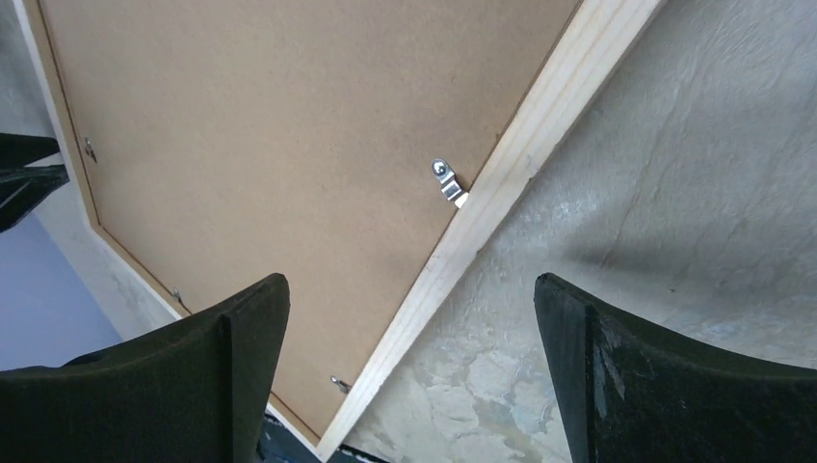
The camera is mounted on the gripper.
distance gripper fingertips→the brown fibreboard backing at <268, 113> in cm?
Answer: 12
